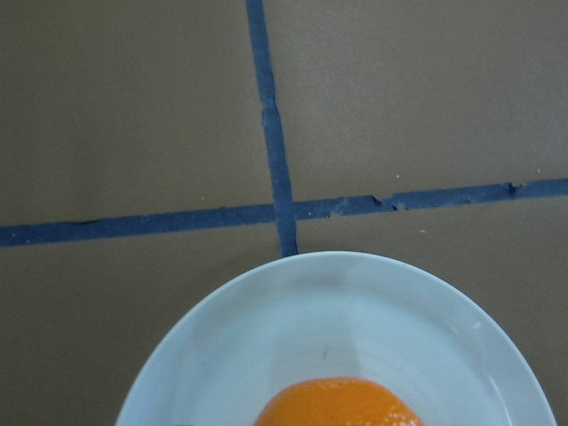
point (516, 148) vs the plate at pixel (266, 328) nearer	The plate at pixel (266, 328).
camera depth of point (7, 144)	20.0 centimeters.
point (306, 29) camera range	23.7 centimeters.
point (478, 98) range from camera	23.7 centimeters.
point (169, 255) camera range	19.5 centimeters.
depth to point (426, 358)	19.2 centimeters.
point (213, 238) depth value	19.9 centimeters.
